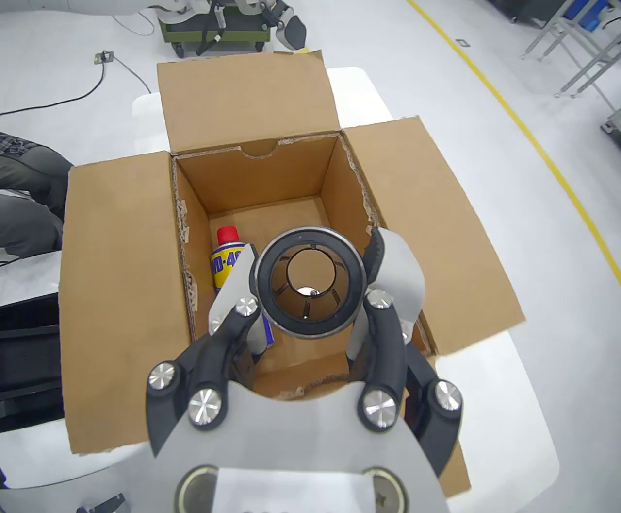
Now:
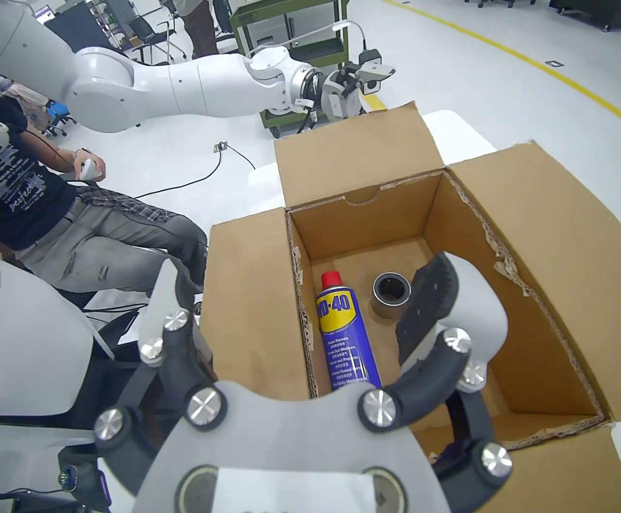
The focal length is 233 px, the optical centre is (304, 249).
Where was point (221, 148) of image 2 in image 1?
[105, 60]
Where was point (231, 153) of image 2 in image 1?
[119, 67]
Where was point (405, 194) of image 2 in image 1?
[303, 152]
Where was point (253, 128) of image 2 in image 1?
[149, 40]
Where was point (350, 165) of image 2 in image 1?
[247, 112]
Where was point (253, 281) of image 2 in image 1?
[126, 237]
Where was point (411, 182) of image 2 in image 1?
[308, 141]
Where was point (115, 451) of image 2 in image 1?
on the gripper
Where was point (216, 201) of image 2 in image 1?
[97, 130]
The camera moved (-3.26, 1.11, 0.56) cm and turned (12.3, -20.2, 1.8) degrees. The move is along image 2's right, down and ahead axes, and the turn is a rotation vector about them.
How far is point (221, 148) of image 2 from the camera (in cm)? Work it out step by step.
Match in image 1: (105, 60)
Lens distortion: too large to triangulate
Depth by eye ≈ 191.8 cm
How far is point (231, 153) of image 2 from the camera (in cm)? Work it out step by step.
Match in image 1: (119, 67)
Lens distortion: too large to triangulate
Depth by eye ≈ 185.7 cm
